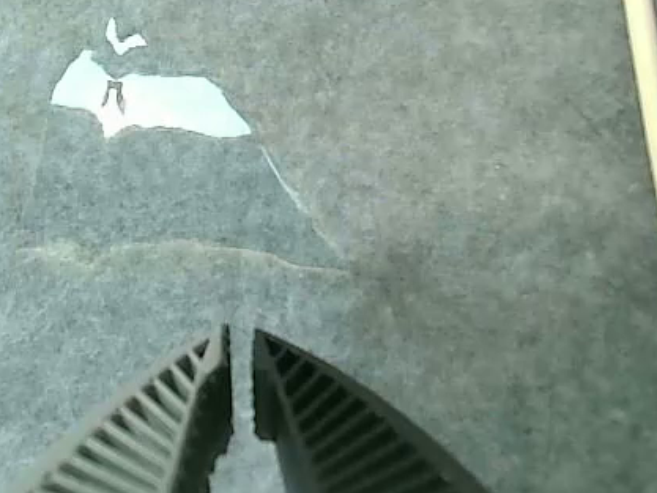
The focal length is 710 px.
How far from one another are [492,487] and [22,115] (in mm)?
159

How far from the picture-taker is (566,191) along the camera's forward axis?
0.163 meters

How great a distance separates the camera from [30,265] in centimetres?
18.9

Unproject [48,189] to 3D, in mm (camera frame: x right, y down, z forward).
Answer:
(-78, -16, 194)

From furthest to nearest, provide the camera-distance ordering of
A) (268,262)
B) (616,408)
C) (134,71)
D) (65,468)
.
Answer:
1. (134,71)
2. (268,262)
3. (616,408)
4. (65,468)

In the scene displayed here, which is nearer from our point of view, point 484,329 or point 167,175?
point 484,329

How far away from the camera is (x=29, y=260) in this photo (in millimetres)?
190

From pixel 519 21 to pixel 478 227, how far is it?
0.172 ft

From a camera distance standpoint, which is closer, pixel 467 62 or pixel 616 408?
pixel 616 408

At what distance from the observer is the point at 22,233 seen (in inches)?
7.57

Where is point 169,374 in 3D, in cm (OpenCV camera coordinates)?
(-2.6, 2.1, 11.6)

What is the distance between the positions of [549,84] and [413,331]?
66mm

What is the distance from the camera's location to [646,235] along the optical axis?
0.158 metres

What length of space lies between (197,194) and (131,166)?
0.86 inches

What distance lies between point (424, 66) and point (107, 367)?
0.109 meters

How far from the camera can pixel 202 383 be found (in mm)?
113

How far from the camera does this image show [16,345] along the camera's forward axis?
185 millimetres

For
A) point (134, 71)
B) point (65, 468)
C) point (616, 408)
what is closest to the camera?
point (65, 468)

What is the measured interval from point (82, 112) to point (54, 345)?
0.065 meters

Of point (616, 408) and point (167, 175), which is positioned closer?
point (616, 408)

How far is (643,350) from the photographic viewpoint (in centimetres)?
15.3

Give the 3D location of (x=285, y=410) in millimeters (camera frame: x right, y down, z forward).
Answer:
(-7, 25, 109)

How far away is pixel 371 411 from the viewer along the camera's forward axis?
107 mm
